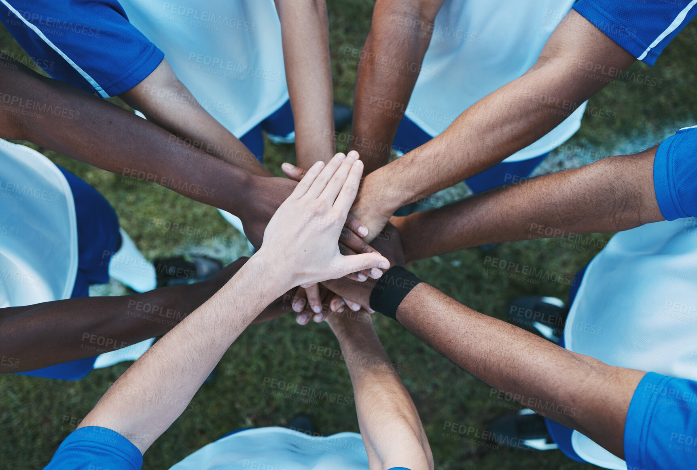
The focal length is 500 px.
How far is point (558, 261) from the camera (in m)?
1.248
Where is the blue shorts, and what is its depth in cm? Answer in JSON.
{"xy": [87, 261], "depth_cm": 91.0}
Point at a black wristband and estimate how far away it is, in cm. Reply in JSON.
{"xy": [392, 290], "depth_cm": 75.7}
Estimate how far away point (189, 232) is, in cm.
127.5
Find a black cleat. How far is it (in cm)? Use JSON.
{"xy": [539, 315], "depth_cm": 112.3}
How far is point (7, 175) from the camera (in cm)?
76.5
